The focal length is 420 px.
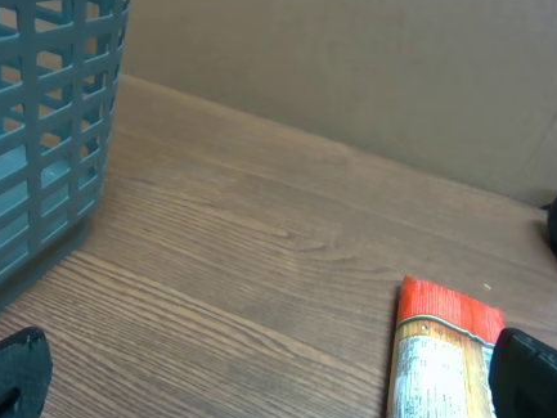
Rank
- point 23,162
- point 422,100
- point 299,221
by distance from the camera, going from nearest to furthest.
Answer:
point 23,162 → point 299,221 → point 422,100

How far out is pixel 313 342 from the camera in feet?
1.02

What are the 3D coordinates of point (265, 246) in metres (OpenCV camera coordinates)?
(-0.012, 0.035, 0.389)

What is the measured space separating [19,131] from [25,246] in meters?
0.09

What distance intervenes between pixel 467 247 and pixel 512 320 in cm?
10.1

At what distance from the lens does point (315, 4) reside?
560 millimetres

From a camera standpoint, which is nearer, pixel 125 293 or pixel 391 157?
pixel 125 293

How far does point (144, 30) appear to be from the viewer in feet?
2.14

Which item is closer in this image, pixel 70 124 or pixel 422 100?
pixel 70 124

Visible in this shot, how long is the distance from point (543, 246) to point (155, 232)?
1.461 ft

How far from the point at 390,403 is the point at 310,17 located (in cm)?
49.0

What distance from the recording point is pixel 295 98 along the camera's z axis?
0.63 metres

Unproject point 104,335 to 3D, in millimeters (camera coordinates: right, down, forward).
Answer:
(-116, 84, 275)

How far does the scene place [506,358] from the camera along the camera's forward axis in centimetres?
8.0

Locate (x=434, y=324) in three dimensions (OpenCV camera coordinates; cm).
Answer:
(11.2, 8.3, 30.5)

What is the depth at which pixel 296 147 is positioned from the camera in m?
0.58

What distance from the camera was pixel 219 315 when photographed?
12.21 inches

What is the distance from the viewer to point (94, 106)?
0.26m

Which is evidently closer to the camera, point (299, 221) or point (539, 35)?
point (299, 221)

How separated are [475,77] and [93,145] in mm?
477

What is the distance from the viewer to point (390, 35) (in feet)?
1.80

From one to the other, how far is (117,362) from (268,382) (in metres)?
0.10

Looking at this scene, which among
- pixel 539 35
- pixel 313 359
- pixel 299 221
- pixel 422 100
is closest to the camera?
pixel 313 359
